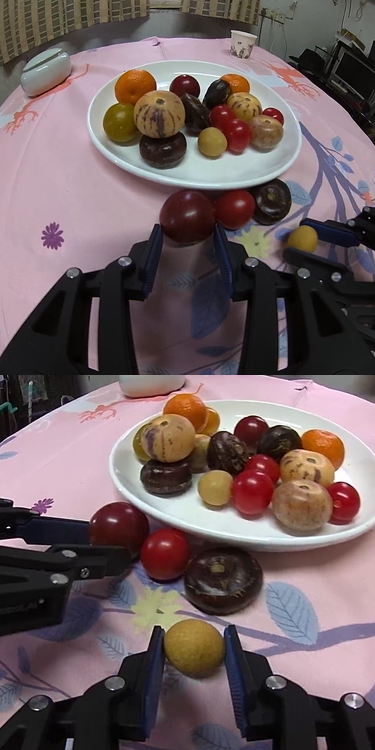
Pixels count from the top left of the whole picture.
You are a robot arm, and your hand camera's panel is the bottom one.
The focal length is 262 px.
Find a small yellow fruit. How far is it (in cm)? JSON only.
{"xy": [194, 647], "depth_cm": 10.9}
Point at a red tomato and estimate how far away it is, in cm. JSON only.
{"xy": [164, 554], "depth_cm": 14.7}
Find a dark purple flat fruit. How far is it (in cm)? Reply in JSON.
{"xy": [223, 580], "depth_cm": 13.8}
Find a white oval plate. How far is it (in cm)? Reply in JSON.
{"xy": [370, 520], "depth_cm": 14.0}
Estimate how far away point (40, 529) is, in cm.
14.1
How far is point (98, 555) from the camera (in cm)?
13.5
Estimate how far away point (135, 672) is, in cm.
8.8
